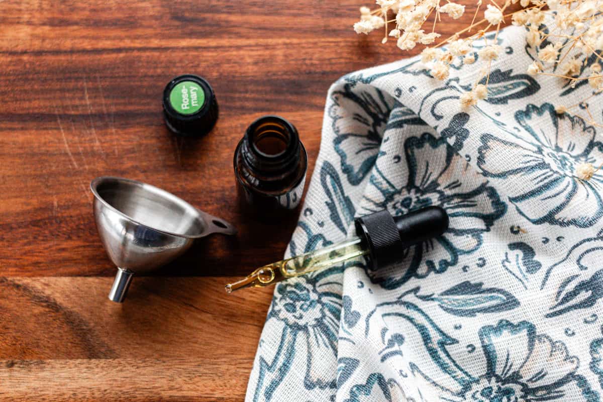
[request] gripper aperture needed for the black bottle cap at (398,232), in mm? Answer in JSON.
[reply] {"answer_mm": 19}
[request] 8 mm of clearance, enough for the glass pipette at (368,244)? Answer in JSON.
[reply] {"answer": false}
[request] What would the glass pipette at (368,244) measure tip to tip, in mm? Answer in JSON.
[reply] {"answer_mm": 88}
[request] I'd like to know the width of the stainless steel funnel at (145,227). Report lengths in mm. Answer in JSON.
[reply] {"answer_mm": 46}
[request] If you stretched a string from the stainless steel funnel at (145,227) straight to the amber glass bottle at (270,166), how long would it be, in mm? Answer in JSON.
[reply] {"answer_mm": 51}
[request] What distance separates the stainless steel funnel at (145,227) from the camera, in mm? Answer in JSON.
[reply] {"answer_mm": 258}
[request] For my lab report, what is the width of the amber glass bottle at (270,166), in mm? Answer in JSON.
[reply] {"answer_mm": 26}
